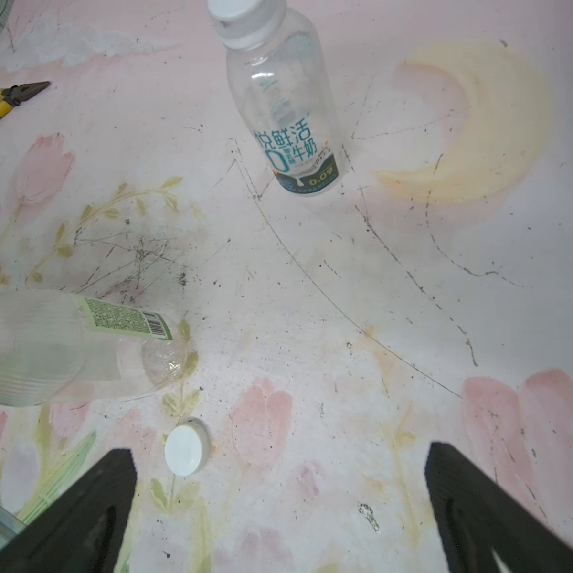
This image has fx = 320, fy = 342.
The correct sideways move for the gripper to line up with the white cap seen at column 247, row 20 is to the left.
best vertical move in the frame to get away from the white cap seen at column 247, row 20: down
